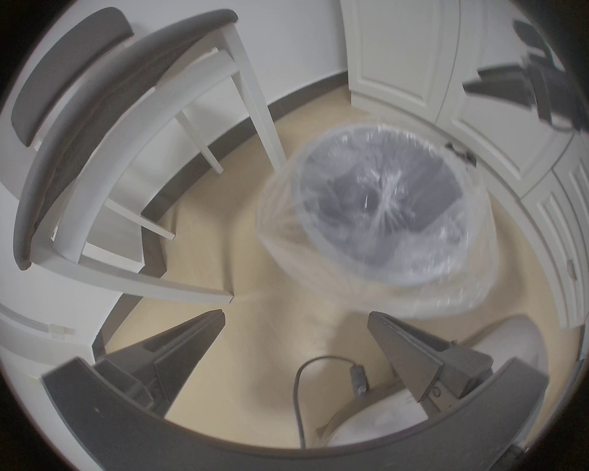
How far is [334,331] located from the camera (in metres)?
0.32

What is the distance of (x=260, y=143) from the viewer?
2.027 feet

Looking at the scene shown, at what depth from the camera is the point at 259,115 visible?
0.715ft

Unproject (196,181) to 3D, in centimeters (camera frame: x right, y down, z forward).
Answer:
(-43.8, -24.3, 61.7)

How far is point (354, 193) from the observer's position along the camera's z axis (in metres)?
0.25

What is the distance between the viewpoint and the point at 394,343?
0.06 metres

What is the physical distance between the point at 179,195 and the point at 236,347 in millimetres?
648

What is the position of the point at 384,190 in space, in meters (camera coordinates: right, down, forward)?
(0.152, -0.078, 0.242)

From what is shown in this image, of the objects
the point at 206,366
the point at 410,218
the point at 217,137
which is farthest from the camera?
the point at 217,137

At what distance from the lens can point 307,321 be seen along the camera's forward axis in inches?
13.34

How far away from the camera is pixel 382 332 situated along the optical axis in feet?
0.24

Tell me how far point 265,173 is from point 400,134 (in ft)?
1.46

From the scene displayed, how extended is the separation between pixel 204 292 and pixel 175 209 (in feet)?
1.61

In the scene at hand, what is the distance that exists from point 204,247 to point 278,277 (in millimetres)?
277

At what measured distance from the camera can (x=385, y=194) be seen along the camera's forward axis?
241 millimetres

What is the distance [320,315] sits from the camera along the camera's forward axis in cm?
33.8

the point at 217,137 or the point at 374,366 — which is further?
the point at 217,137

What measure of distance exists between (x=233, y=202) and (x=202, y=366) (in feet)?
1.75

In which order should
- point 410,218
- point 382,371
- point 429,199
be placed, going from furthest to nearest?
point 382,371 → point 410,218 → point 429,199

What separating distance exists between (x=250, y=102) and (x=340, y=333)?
47.2 cm

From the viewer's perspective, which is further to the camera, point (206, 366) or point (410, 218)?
point (206, 366)

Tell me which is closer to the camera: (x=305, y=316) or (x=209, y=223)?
(x=305, y=316)

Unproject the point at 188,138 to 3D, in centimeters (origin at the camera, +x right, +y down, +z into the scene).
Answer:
(-40.6, -37.6, 48.0)
